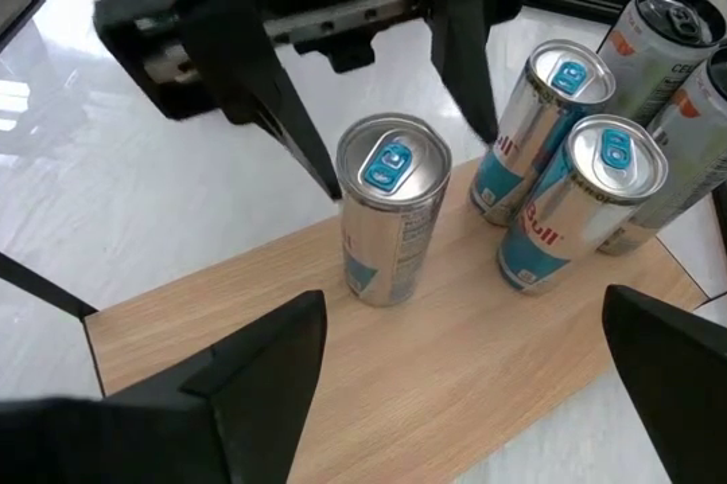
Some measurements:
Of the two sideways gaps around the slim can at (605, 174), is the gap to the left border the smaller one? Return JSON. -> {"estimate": "no"}
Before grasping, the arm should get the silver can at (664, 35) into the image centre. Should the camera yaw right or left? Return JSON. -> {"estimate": "right"}
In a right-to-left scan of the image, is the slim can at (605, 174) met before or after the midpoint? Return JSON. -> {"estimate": "before"}
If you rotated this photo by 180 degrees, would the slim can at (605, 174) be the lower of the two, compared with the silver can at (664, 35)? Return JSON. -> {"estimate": "no"}
